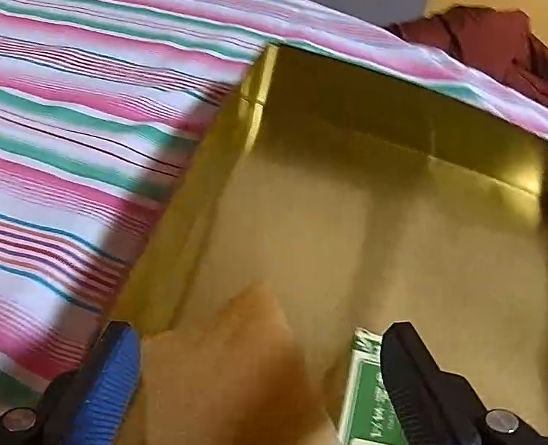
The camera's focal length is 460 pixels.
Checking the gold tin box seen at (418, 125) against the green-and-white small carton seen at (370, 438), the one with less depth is the green-and-white small carton.
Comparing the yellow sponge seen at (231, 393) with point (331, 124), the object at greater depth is point (331, 124).
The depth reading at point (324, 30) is 43.7 cm.
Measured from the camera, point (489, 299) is 24.8 cm away.
